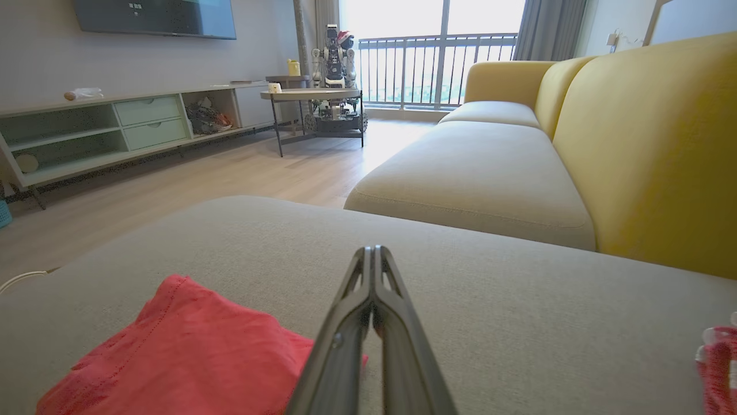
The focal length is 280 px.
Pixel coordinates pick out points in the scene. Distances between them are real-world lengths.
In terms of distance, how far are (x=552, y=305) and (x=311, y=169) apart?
6.125 ft

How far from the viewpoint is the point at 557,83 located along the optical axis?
151.1 centimetres

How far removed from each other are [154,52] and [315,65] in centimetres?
136.9

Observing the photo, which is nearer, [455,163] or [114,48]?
[455,163]

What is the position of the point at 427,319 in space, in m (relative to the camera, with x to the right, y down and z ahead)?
(0.058, 0.087, 0.282)

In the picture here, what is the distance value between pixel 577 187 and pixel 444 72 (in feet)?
11.172

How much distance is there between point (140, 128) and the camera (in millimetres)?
1817

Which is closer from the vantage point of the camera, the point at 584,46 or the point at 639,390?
the point at 639,390

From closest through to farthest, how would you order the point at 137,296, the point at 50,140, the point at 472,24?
1. the point at 137,296
2. the point at 50,140
3. the point at 472,24

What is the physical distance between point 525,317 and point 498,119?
159.5cm

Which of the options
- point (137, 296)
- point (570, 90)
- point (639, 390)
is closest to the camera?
point (639, 390)

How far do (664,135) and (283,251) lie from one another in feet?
2.083

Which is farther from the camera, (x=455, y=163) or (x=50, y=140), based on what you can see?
(x=50, y=140)

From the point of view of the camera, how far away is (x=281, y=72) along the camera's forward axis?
3.233m

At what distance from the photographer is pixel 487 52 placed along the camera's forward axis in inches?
129.58

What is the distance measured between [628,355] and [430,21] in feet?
13.726

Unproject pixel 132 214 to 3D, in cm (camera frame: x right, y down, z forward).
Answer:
(-120.5, -8.5, 142.4)

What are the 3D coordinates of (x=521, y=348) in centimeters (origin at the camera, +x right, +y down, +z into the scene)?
(13.5, 10.4, 24.9)

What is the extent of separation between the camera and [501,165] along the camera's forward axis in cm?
81.5

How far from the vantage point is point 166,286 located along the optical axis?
269mm

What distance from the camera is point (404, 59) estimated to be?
3.718 metres

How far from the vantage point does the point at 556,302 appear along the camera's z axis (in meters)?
0.297

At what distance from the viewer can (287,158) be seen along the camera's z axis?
223.4cm
